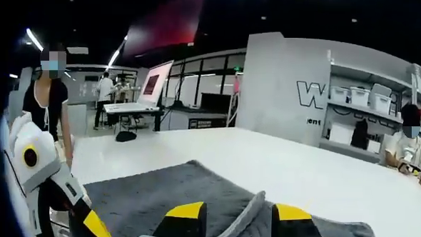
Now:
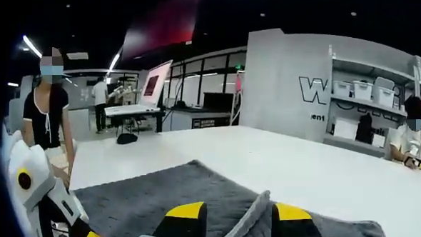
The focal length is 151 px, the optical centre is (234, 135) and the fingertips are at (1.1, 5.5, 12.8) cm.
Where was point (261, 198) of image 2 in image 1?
[257, 198]
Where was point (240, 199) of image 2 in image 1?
[237, 198]
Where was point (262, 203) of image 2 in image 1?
[258, 203]
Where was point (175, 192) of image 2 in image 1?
[174, 190]
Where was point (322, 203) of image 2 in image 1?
[316, 204]
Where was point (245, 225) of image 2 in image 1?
[242, 223]
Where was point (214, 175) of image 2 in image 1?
[212, 175]
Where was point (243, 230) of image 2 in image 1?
[240, 227]
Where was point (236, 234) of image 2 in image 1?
[234, 230]
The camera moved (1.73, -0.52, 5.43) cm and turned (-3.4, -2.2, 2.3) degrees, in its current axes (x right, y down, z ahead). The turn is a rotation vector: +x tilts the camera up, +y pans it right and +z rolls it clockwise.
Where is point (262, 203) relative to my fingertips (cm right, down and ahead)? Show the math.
In image 1: (258, 203)
Lens distortion: too large to triangulate
Depth by eye ~ 22.4 cm
Right of the camera ~ 4.5 cm
Down from the camera ~ 11.0 cm
From the fingertips = (right, down, depth) - fingertips = (4.5, 11.0, 22.4) - (1.1, 5.5, 12.8) = (3.4, 5.5, 9.6) cm
Between the fingers? no
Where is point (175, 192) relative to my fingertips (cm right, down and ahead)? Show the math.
In image 1: (174, 190)
Lens distortion: too large to triangulate
Depth by eye ~ 25.4 cm
Right of the camera ~ -11.1 cm
Down from the camera ~ 10.6 cm
From the fingertips = (right, down, depth) - fingertips = (-11.1, 10.6, 25.4) - (1.1, 5.5, 12.8) = (-12.2, 5.1, 12.6) cm
Between the fingers? no
